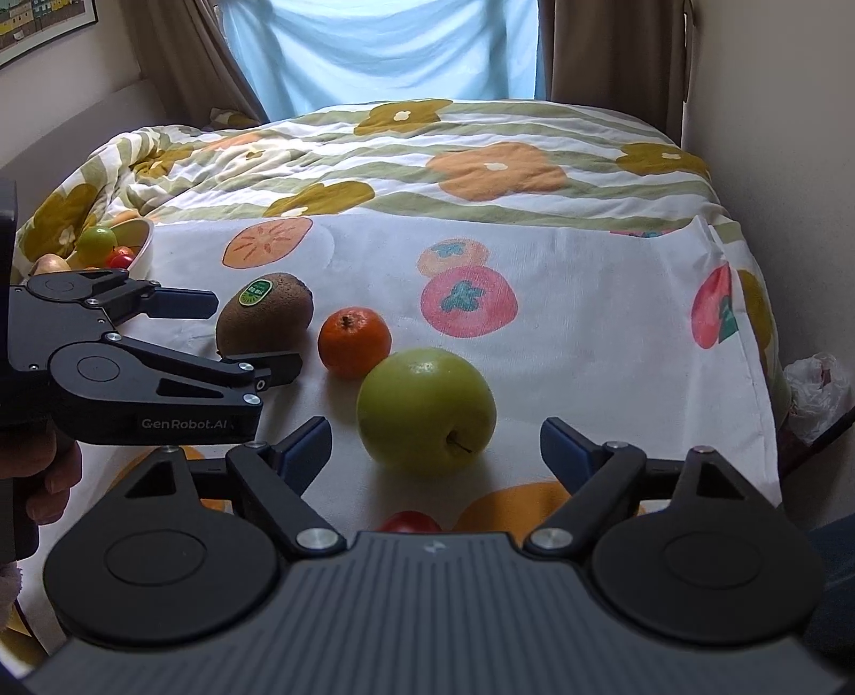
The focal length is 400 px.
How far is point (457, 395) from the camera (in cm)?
12.2
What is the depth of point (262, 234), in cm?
32.5
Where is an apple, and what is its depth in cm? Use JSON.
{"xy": [426, 409], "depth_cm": 12.0}
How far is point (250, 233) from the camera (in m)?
0.329
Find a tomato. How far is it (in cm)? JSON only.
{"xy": [410, 522], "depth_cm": 13.1}
